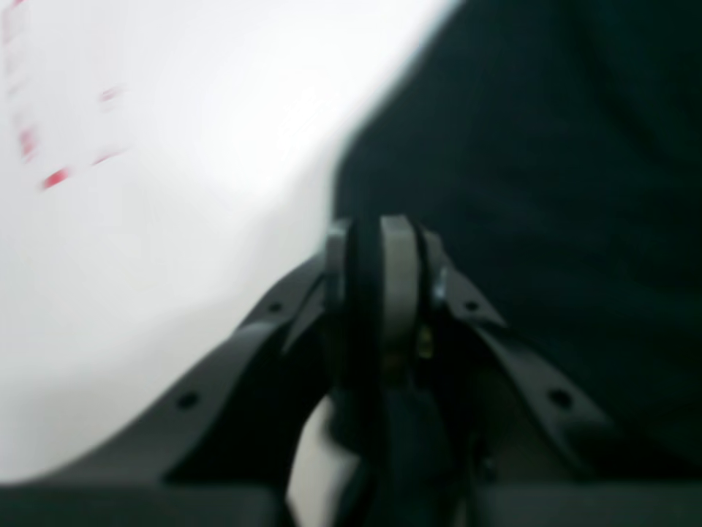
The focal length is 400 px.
Looking through the camera, point <62, 274> is about 30 centimeters away.
Point <611, 217> sits 17 centimeters from the camera.
The photo places point <536, 146> at a depth of 19 centimeters.
The camera sees point <77, 224> at a depth of 30 centimeters.
In this image, the depth of point <6, 129> is roughly 33 centimeters.
